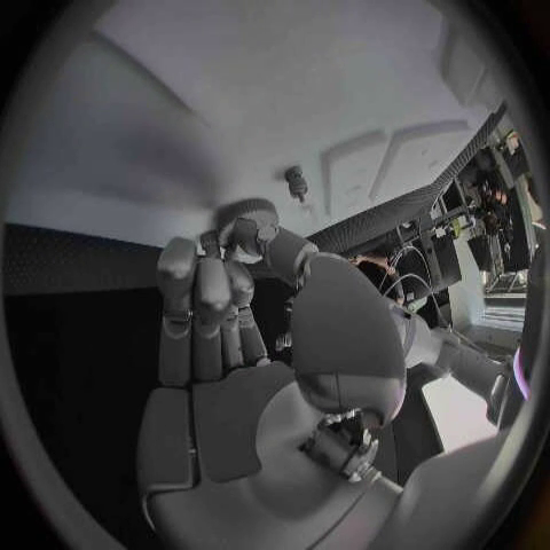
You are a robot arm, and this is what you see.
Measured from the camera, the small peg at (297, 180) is 101 millimeters away.
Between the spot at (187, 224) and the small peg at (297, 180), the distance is 95 millimeters.
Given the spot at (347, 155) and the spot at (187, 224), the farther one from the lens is the spot at (187, 224).
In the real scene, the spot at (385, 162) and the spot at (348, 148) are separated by 57 millimeters, point to point.
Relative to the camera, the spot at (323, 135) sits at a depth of 79 millimeters.
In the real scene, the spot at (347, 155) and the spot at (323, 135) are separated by 26 millimeters, point to point.
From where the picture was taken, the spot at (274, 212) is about 131 millimeters away.
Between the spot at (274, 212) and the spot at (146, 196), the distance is 100 millimeters.
